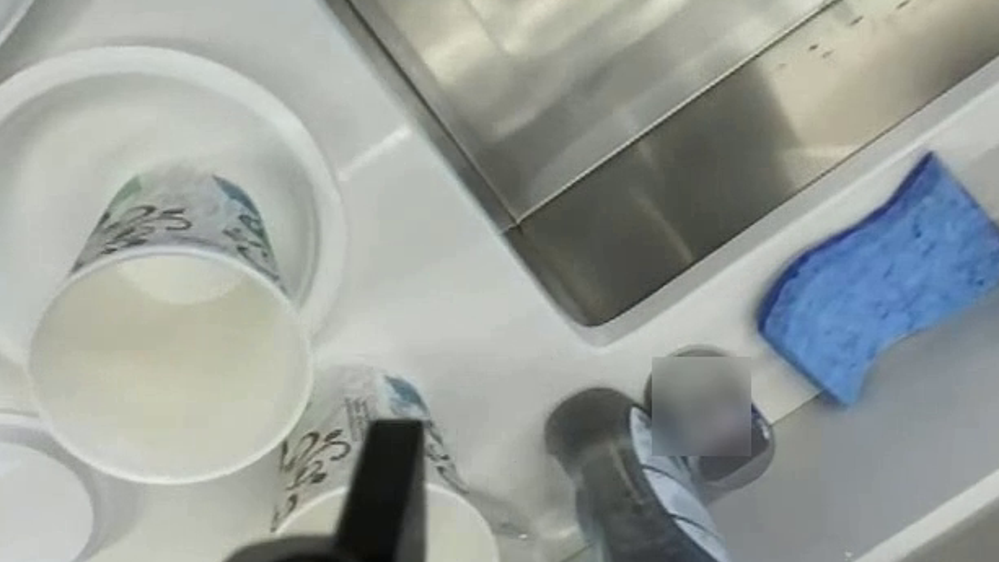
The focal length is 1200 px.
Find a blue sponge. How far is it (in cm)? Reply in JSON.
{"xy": [918, 261], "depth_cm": 54.2}
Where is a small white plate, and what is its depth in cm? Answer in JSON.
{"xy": [106, 114], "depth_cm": 45.1}
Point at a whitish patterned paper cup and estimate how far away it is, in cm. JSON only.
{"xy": [171, 355], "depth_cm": 43.8}
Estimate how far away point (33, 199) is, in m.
0.463
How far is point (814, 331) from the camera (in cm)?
54.1
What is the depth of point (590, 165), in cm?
69.1
